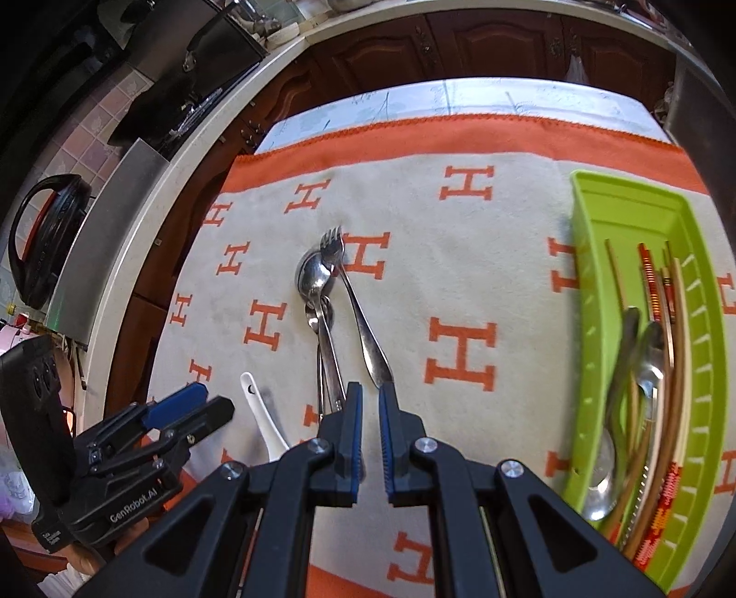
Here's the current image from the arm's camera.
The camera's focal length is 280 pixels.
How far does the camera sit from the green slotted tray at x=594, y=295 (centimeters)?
11.7 centimeters
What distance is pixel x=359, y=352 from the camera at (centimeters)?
19.3 centimeters
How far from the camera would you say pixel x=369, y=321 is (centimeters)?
19.8 centimeters
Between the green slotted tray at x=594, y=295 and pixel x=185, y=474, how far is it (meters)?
0.375 meters
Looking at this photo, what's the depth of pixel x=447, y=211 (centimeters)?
20.4 centimeters
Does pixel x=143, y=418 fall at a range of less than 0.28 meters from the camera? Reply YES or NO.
YES
